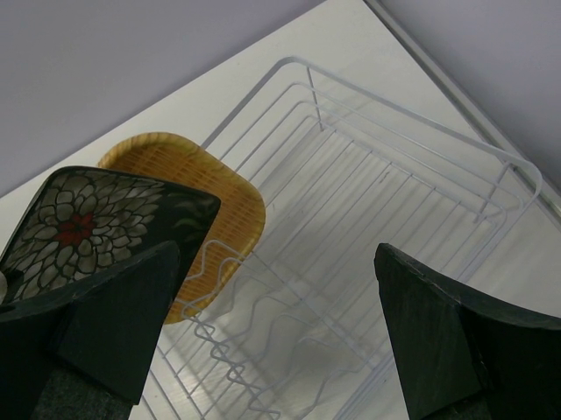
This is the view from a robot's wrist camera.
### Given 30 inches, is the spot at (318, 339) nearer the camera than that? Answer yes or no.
yes

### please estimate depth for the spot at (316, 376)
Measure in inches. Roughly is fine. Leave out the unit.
14

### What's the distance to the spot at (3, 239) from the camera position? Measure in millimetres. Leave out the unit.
649

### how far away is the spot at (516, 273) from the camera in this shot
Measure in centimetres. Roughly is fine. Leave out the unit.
34

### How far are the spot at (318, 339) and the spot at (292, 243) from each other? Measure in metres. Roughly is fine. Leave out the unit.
0.12

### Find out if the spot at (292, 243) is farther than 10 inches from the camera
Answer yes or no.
yes

